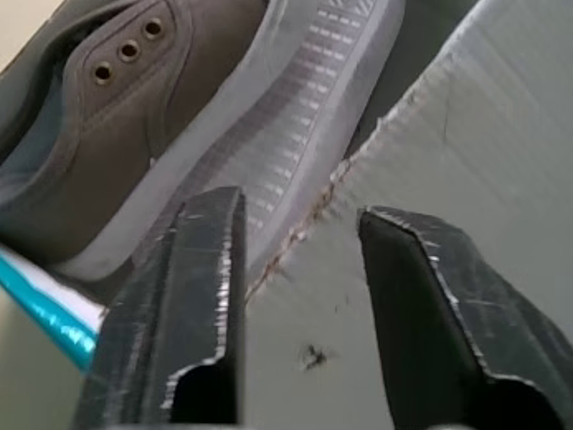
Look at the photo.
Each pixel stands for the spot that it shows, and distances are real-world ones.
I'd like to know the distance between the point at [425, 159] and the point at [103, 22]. Roughly 12.8 centimetres.
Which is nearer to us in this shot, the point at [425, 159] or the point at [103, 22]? The point at [425, 159] is nearer.
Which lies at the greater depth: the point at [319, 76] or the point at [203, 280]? The point at [319, 76], it's more distant.
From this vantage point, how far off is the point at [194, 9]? It's 22.8 centimetres away.
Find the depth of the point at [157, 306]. Approximately 6.7 centimetres.
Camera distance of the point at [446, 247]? 8.0 centimetres.
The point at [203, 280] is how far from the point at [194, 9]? They're about 17.8 centimetres apart.
